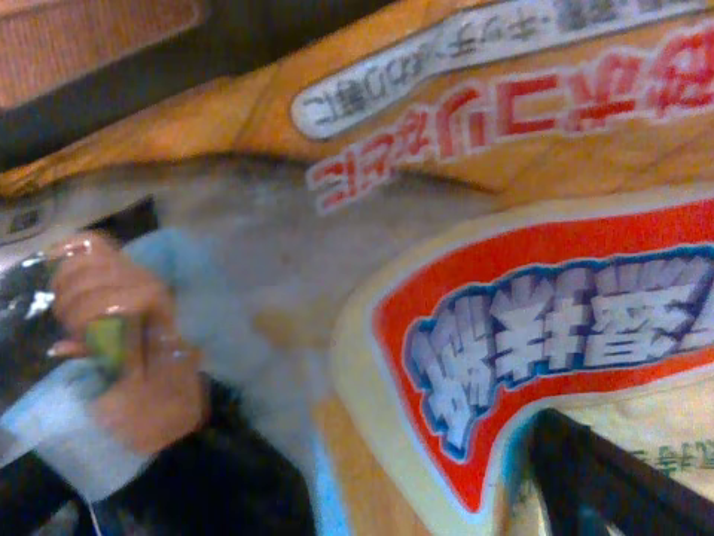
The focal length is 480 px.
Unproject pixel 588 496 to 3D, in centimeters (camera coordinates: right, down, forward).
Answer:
(3.5, 3.5, 7.6)

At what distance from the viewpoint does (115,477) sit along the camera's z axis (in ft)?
0.243

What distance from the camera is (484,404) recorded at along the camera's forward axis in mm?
88

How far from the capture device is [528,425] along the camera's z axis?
91 mm

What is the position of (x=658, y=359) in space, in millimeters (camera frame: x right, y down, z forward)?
(53, 16, 88)

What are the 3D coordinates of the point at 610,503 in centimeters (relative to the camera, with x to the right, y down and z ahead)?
(3.6, 3.4, 7.0)

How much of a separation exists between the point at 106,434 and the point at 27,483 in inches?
0.49

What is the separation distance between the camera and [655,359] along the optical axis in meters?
0.088

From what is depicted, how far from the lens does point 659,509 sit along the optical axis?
2.53 inches

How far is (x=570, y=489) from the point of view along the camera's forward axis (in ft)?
0.266

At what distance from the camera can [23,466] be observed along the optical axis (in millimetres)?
70

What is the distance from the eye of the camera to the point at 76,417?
75 millimetres

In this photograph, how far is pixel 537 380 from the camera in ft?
0.289
